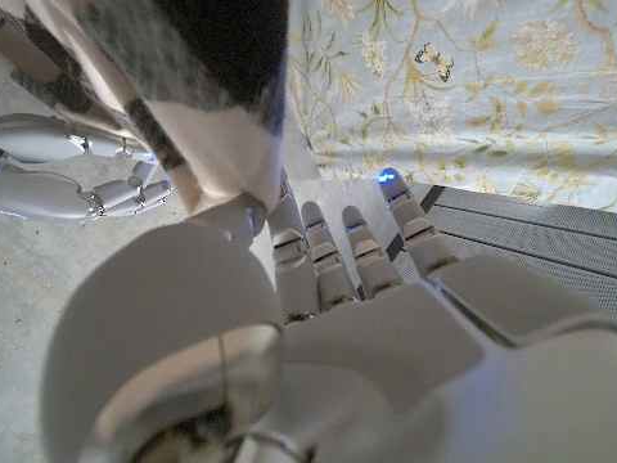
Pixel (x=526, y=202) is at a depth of 1570 millimeters.
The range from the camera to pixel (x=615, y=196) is 525 millimeters.
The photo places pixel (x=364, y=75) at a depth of 751 millimeters.
